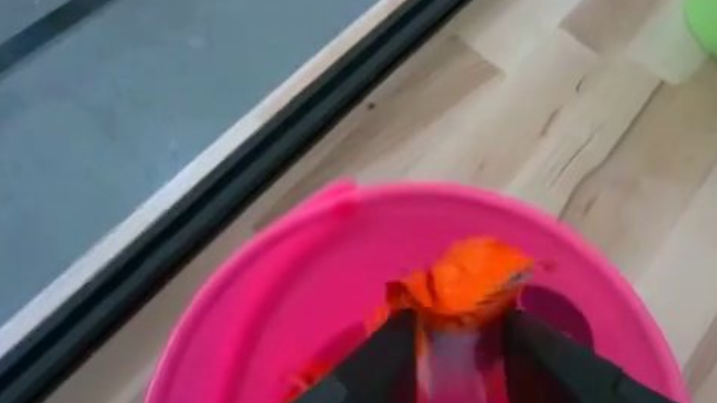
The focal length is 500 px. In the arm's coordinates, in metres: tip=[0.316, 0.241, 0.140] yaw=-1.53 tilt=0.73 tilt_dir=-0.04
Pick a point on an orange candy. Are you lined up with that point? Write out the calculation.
Orange candy: at (461, 283)
Where the gripper would land, going straight down: (461, 330)
Error right in the picture ≈ -0.001 m
Error up in the picture ≈ 0.008 m
Picture right, in the arm's axes = (cos(yaw), sin(yaw)) = (cos(-1.53), sin(-1.53)) = (0.041, -0.999)
Picture up, in the arm's axes = (-sin(yaw), cos(yaw)) = (0.999, 0.041)
Move = error right * picture right + error up * picture up = -0.001 * (0.041, -0.999) + 0.008 * (0.999, 0.041) = (0.008, 0.001) m
Target = tip + move = (0.316, 0.241) + (0.008, 0.001) = (0.324, 0.242) m
Length of the move = sqrt(0.008^2 + 0.001^2) = 0.008 m
Lined up (within 0.02 m)? 0.008 < 0.02, so yes
